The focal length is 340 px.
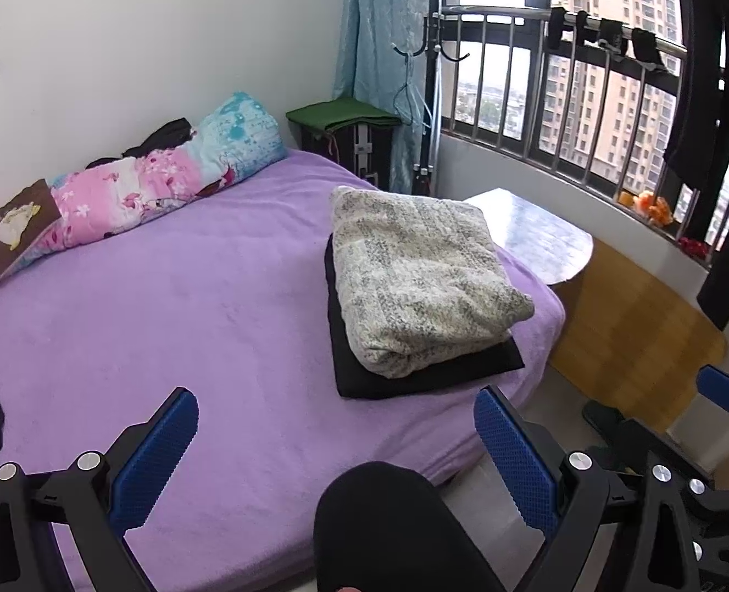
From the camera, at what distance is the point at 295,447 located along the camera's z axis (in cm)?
39.4

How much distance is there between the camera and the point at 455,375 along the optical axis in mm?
484

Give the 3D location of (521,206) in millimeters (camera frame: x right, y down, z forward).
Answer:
(468, -263, 904)

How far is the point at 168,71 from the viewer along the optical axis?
3.217ft

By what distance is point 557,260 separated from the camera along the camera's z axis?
69.4 cm

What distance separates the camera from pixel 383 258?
1.764 ft

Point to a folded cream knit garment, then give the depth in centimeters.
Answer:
(418, 278), 50.1 centimeters

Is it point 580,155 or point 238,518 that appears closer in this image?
point 238,518

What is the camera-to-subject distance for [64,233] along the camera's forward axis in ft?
2.47

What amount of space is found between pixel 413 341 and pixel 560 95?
3.463 ft

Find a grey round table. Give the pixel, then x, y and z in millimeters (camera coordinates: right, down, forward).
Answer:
(536, 234), at (447, -158, 782)

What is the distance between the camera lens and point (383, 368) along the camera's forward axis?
45.8cm

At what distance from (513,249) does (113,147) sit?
149.4cm

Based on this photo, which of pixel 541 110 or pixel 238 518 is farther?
pixel 541 110

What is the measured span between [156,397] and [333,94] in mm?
1545

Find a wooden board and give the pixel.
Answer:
(630, 327)

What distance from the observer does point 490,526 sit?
75.6 cm

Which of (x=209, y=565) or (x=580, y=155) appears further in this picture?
(x=580, y=155)

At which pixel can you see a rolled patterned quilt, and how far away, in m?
(92, 201), 0.813 m

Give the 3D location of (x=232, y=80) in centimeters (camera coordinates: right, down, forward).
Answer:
(-54.7, -94.1, 116.4)

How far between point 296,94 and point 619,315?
5.234 feet

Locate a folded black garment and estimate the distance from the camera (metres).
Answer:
[427, 374], 0.481 metres

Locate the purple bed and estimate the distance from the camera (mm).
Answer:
(174,294), 620 mm
